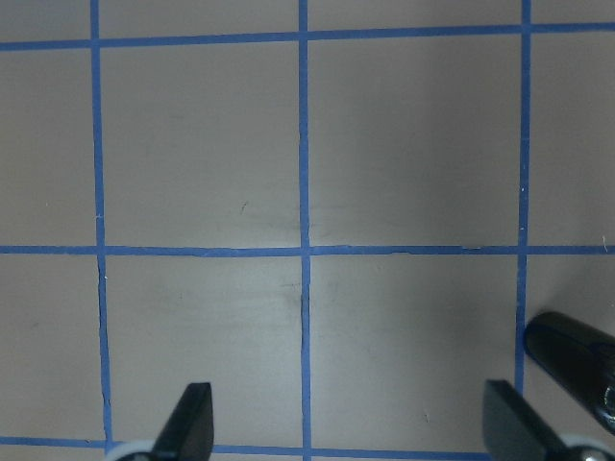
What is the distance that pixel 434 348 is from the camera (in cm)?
50.5

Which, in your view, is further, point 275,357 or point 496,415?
point 275,357

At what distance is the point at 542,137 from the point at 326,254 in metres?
0.268

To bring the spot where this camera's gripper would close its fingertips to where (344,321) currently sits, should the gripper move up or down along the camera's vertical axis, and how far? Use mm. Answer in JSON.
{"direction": "down", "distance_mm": 47}

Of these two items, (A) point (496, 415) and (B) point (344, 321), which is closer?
(A) point (496, 415)

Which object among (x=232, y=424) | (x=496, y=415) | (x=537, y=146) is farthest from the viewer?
(x=232, y=424)

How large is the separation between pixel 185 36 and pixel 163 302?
0.305m

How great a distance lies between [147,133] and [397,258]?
1.049 feet

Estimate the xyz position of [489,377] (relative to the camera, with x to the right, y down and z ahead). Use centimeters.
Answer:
(20.2, 16.8, 50.3)

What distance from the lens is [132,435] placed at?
1.756ft

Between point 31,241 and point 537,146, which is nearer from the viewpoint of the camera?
point 537,146

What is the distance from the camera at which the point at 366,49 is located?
48.9cm

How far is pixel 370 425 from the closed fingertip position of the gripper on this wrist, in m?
0.397

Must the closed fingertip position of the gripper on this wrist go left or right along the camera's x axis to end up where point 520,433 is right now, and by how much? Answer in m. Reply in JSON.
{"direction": "right", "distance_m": 0.044}

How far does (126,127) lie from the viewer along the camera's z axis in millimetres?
512

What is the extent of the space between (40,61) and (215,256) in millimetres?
304

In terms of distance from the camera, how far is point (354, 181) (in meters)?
0.499

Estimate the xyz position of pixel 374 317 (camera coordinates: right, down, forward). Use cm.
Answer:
(7.1, 10.0, 50.7)

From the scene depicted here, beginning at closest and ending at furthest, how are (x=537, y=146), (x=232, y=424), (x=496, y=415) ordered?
(x=496, y=415) → (x=537, y=146) → (x=232, y=424)

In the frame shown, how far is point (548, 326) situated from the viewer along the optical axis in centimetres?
46.4

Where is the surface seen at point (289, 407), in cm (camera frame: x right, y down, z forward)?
(-2.6, 20.8, 52.0)

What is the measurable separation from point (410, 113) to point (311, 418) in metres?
0.366

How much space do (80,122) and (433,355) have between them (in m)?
0.488

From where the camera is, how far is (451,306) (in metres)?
0.501

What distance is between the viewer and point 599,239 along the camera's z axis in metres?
0.486

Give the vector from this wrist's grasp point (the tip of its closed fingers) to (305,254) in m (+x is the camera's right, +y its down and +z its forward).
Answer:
(-0.019, -0.030, 0.347)

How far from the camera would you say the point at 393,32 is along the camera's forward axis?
1.595 feet
